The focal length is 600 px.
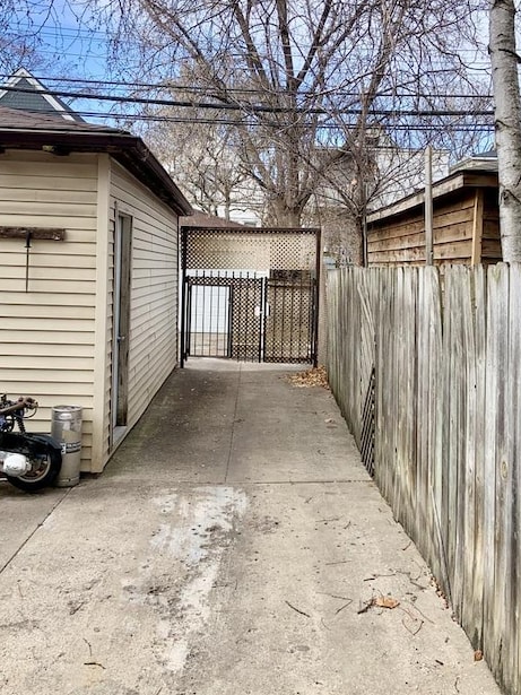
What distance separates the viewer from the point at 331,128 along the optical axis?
11.2 m

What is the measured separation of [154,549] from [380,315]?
2.48 metres

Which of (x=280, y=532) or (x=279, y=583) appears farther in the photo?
(x=280, y=532)

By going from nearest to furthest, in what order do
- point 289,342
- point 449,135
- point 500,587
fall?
point 500,587
point 449,135
point 289,342

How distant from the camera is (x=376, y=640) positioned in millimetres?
2883

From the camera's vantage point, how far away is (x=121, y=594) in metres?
3.24

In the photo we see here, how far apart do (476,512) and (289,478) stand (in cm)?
254

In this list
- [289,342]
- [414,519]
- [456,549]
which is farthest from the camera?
[289,342]

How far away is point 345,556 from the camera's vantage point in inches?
147

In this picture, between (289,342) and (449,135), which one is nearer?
(449,135)

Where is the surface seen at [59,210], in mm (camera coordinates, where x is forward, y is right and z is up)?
(5013, -1696, 1157)

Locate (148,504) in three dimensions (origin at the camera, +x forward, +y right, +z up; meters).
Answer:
(4.54, -0.82, -1.15)

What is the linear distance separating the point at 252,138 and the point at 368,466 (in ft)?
32.2

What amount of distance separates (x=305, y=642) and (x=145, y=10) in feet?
19.4

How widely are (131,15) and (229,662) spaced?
498 centimetres

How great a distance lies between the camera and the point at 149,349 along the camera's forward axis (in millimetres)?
7877

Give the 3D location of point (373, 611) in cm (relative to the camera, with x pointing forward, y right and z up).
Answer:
(312, 57, -132)

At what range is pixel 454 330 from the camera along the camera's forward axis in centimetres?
304

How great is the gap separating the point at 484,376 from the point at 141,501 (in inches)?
114

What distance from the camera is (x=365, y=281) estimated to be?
575cm

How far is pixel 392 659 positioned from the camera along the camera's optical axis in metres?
2.74

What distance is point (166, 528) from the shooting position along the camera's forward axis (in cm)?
410

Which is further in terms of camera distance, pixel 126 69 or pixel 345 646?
pixel 126 69
